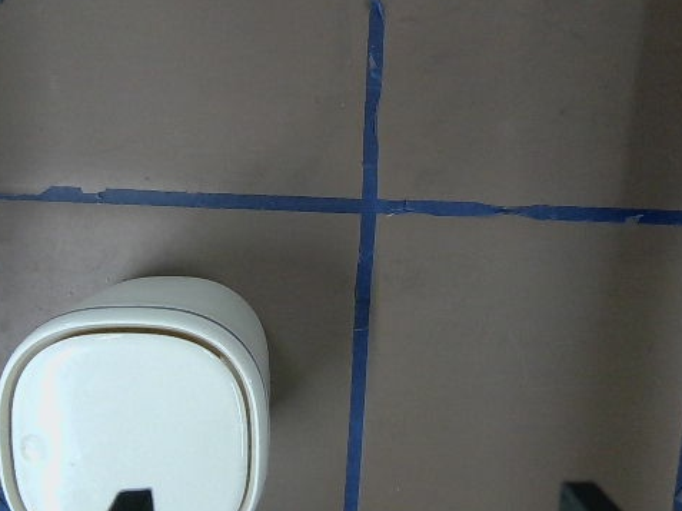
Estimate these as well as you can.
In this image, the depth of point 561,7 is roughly 0.42 m.
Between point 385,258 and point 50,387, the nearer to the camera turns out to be point 50,387.
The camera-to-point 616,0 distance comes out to 0.43 m.
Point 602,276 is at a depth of 0.45 m.
